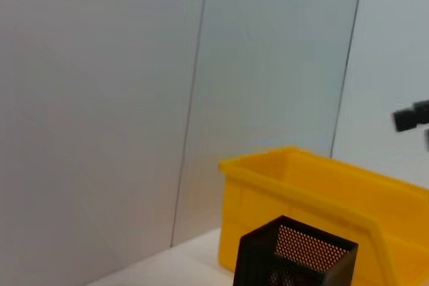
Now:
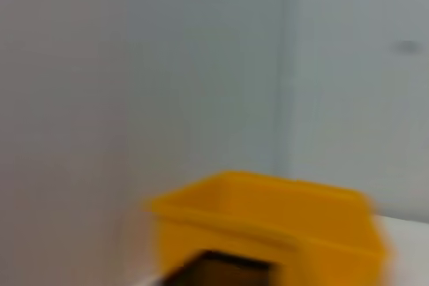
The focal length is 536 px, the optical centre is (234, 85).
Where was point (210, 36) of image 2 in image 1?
[279, 10]
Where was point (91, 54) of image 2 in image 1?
[173, 6]
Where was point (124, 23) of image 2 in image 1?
out of view
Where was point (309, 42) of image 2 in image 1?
[367, 34]
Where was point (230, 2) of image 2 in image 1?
out of view
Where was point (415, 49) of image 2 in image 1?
out of view
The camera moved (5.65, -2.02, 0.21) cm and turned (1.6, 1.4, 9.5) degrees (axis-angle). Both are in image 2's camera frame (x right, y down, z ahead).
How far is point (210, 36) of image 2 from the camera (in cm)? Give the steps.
Match in image 1: (279, 10)
Lens distortion: small
With the camera's turn undone = (279, 10) rotated by (-1.6, -1.4, -9.5) degrees = (254, 20)
Parallax in x = 254 - 210 = 44 px
Pixels from centre = 254 - 234 = 20 px
Depth = (focal length * move right - pixels from centre * move ahead) / parallax = (536 * 5.65 - 20 * 0.21) / 44 = (3028.4 - 4.2) / 44 = 3024.2 / 44 = 68.7 cm
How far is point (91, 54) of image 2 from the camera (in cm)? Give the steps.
Match in image 1: (173, 6)
Lens distortion: small
With the camera's turn undone = (173, 6) rotated by (-1.6, -1.4, -9.5) degrees = (149, 33)
Parallax in x = 149 - 91 = 58 px
Pixels from centre = 149 - 234 = -85 px
Depth = (focal length * move right - pixels from centre * move ahead) / parallax = (536 * 5.65 - (-85) * 0.21) / 58 = (3028.4 - (-17.85)) / 58 = 3046.25 / 58 = 52.5 cm
